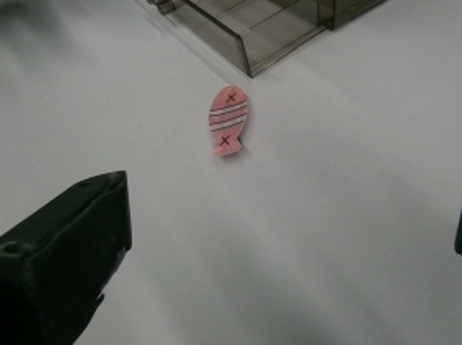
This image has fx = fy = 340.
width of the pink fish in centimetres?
2.0

